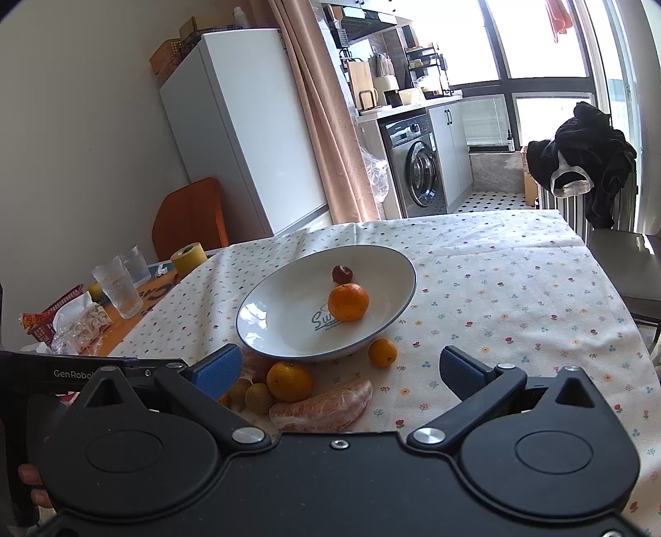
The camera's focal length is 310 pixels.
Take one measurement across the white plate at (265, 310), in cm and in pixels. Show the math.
Real size ~ 19.5 cm
Opposite edges: (240, 337), (415, 272)
Apparent size = sqrt((415 - 240)**2 + (337 - 272)**2) = 187 px
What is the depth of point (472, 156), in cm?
247.0
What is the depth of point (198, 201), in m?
1.182
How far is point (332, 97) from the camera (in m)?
1.193
